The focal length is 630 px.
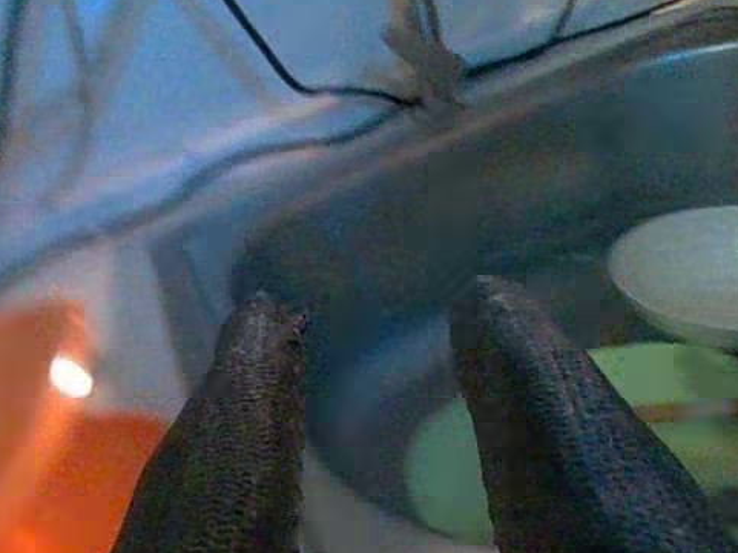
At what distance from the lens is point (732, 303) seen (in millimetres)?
443

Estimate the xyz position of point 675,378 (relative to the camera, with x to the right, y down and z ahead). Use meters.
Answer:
(0.203, 0.068, 0.423)

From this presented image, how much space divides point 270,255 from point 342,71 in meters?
0.191

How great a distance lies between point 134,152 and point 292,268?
0.165 m

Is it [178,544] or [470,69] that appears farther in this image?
[470,69]

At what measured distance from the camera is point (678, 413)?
1.309 ft

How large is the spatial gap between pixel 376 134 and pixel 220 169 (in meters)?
0.131

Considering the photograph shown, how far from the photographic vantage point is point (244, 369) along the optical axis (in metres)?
0.077

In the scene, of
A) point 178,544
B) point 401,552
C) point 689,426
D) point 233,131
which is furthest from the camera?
point 233,131

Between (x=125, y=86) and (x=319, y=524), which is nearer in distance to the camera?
(x=319, y=524)

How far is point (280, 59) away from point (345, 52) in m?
0.056

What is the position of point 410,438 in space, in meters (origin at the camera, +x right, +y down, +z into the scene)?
(0.028, 0.114, 0.436)

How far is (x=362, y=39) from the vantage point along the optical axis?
513mm

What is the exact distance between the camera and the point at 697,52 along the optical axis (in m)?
0.504

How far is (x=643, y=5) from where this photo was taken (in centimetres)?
61.5

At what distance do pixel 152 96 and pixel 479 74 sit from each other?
0.938 feet

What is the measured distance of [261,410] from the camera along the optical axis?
7.1 centimetres

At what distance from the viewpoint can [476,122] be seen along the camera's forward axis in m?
0.487

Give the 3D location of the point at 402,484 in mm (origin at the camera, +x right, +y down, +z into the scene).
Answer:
(21, 134, 401)

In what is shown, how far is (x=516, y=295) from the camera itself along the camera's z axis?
89mm

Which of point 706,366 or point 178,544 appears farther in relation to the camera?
point 706,366

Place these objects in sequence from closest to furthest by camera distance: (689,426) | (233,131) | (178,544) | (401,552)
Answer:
(178,544) → (401,552) → (689,426) → (233,131)

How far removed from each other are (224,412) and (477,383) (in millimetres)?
36
